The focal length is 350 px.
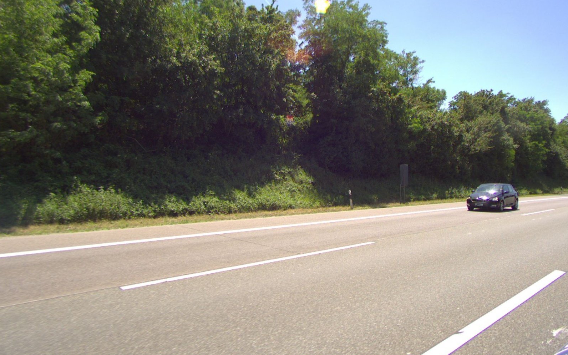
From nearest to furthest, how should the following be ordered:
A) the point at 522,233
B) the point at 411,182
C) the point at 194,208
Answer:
1. the point at 522,233
2. the point at 194,208
3. the point at 411,182

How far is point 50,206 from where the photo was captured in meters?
12.3

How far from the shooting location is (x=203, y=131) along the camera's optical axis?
23523 millimetres

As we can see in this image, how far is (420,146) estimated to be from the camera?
3405cm

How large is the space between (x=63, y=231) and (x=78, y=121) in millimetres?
5879

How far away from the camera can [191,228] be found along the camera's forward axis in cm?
1094

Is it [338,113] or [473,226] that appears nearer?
[473,226]

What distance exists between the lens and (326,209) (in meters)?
18.5

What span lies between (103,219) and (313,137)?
19362 mm

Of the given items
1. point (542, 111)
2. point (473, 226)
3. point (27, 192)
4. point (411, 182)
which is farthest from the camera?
point (542, 111)

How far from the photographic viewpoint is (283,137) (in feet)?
90.4

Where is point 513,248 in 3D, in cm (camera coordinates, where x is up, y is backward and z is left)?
(-152, -794, -512)

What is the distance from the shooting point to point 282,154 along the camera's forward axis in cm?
2497

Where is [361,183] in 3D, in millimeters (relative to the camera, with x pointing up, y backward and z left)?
(-420, -26915, -5853)

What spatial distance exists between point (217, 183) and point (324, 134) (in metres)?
13.3

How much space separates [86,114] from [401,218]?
543 inches

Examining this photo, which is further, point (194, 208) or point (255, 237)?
point (194, 208)

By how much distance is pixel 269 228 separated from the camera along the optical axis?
11.0m

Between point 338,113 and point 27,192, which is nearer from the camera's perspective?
point 27,192

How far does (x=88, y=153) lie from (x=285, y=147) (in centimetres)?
1445

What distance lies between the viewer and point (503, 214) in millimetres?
15812

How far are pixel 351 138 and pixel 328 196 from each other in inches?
268

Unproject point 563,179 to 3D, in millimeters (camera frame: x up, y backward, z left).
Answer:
(-461, -69818, -54569)
